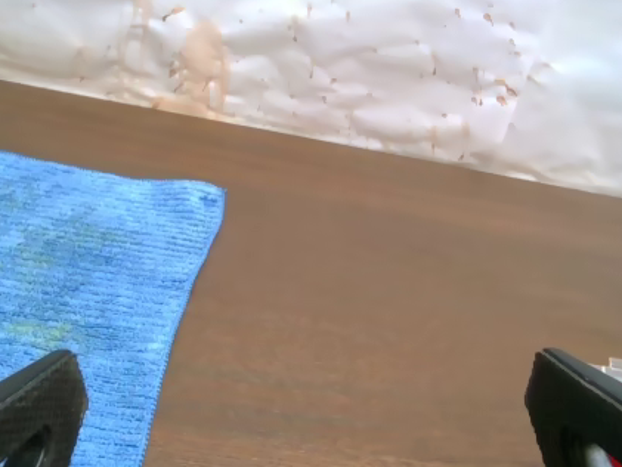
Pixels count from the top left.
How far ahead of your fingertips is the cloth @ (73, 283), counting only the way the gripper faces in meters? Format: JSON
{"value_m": 0.187}
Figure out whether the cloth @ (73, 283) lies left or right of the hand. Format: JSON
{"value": "left"}
